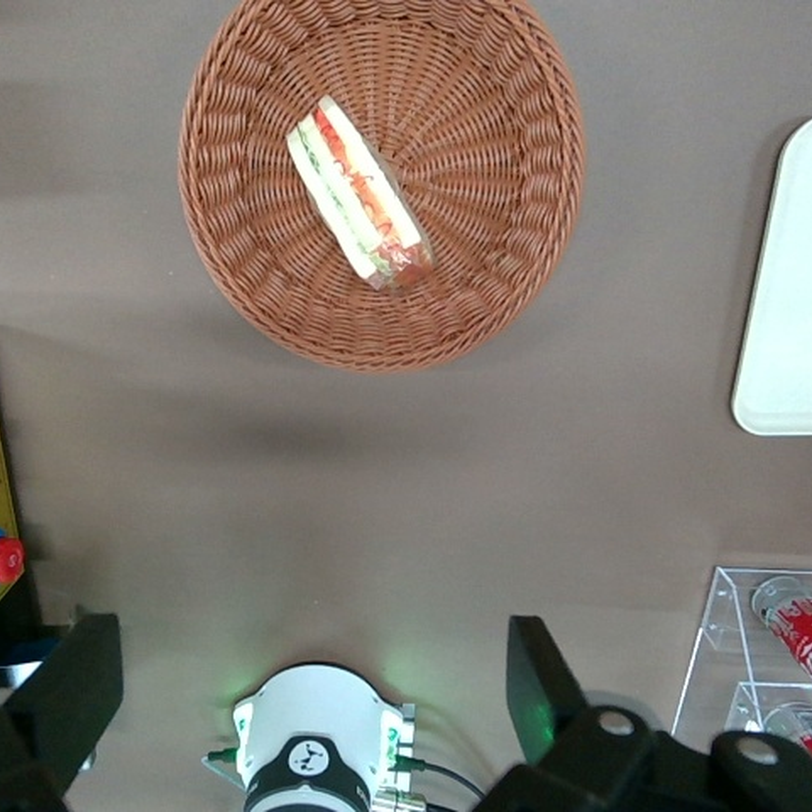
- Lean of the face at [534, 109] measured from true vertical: 25°
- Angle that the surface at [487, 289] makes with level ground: 57°
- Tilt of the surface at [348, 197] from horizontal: 44°
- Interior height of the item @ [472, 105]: 4.4 centimeters
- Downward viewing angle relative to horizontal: 69°
